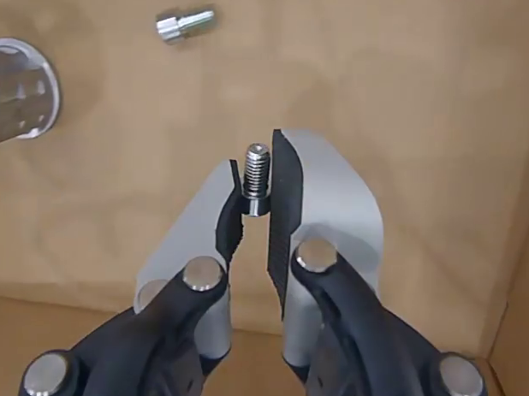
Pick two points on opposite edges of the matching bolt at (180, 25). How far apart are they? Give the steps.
Actual span ≈ 2.3 cm
Endpoints: (157, 29), (214, 21)
Apparent span = sqrt((214 - 157)^2 + (29 - 21)^2) = 58 px
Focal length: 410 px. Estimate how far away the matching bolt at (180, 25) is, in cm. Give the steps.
Depth = focal length * actual span / apparent span = 410 * 2.3 / 58 = 16.3 cm
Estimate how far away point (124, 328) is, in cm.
7.6
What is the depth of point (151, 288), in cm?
8.5
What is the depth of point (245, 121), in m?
0.180
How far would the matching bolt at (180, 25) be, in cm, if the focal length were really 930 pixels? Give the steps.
Depth = focal length * actual span / apparent span = 930 * 2.3 / 58 = 36.9 cm
